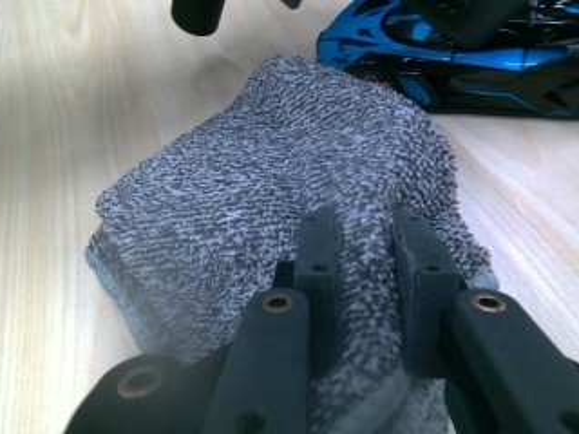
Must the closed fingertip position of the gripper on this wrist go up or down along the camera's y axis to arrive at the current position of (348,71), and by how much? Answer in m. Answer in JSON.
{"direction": "up", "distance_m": 0.067}

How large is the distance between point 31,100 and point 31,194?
3.21 inches

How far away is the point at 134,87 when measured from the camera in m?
0.23

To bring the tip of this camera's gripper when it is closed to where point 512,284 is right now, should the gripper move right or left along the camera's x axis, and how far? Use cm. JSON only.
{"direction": "right", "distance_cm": 5.0}

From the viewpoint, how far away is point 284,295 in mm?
70

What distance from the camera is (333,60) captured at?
0.17m

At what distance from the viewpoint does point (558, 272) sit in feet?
0.38

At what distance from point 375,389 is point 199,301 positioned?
4.6 cm

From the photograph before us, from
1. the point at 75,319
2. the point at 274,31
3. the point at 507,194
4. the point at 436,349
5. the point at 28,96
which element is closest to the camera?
the point at 436,349

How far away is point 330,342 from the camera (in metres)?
0.07

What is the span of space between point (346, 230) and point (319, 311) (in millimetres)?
21

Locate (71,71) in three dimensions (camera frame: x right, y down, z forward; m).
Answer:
(-0.135, -0.091, 0.257)

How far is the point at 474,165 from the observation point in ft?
0.47

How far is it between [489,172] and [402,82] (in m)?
0.05

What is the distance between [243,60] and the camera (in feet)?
0.71

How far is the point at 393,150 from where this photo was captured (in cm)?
9.7

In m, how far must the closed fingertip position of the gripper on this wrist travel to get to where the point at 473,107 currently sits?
0.08

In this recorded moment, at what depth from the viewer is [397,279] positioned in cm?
8.0

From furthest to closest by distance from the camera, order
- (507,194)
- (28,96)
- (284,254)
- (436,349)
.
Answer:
(28,96) → (507,194) → (284,254) → (436,349)

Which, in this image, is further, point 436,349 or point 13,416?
point 13,416

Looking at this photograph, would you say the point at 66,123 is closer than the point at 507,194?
No

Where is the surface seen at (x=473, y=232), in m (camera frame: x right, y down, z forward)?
(0.063, 0.005, 0.129)

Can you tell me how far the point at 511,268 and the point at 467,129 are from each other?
61 millimetres

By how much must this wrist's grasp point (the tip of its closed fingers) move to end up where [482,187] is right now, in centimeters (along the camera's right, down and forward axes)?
(5.0, -1.7, 2.6)

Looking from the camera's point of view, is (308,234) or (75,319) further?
(75,319)

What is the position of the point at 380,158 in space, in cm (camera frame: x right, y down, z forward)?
(2.3, -1.4, 9.5)

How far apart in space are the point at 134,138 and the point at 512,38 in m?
0.17
